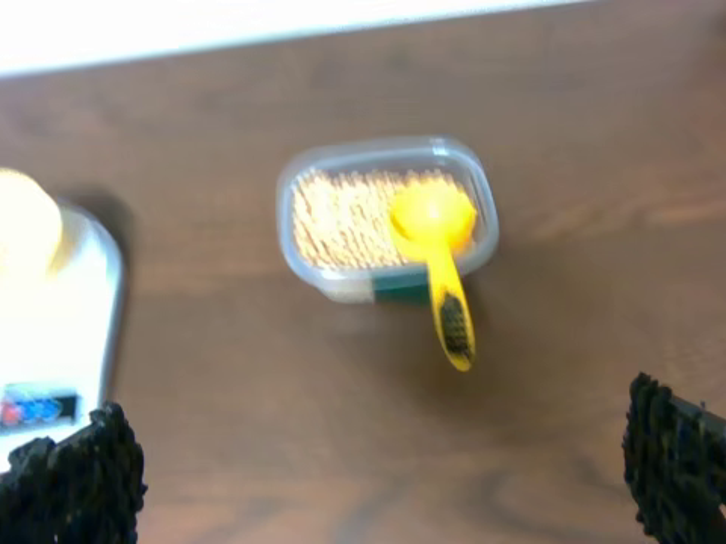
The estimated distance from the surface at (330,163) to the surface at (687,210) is 327 mm.
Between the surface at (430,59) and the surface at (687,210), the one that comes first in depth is the surface at (687,210).
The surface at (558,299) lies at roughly 401 mm from the camera.
